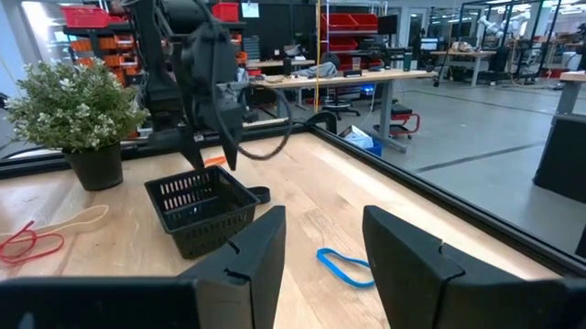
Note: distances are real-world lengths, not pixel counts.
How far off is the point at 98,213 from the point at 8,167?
32.3 cm

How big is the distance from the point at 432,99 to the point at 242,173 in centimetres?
541.5

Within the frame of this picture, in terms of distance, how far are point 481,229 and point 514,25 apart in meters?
6.08

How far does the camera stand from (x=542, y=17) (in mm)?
4766

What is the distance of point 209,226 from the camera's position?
1.142 ft

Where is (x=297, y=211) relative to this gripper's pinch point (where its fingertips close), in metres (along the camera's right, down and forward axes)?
(-0.006, 0.049, 0.336)

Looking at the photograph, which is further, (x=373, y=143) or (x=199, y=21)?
(x=373, y=143)

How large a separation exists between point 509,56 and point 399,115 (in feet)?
10.87

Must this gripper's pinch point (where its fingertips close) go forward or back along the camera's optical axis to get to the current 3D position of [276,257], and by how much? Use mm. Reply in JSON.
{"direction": "back", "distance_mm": 26}

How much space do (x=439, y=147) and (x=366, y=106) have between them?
5.270 feet

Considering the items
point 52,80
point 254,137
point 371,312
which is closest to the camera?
point 371,312

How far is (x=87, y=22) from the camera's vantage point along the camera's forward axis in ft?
6.95

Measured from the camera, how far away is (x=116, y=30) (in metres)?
2.13

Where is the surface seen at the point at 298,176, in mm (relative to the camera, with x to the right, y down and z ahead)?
(9, 19, 560)

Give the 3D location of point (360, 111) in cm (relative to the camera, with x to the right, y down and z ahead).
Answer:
(94.7, -79.7, 426.0)

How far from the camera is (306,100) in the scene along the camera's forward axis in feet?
12.00

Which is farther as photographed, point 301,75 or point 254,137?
point 301,75

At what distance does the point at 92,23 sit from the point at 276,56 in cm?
201.8

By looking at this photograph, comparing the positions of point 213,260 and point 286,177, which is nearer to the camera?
point 213,260

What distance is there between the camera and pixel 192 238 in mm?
339

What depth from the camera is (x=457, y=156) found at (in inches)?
111.82

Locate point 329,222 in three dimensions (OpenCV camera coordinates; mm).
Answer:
(49, 78, 414)

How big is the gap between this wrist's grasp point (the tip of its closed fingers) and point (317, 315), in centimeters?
20.2

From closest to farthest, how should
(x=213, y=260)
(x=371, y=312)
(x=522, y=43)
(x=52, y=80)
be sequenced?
(x=213, y=260)
(x=371, y=312)
(x=52, y=80)
(x=522, y=43)

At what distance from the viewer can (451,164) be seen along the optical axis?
2666 mm

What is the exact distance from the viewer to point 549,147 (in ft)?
7.06

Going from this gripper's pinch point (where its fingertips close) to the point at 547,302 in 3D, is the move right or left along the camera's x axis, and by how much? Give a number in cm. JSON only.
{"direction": "right", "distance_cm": 2.1}
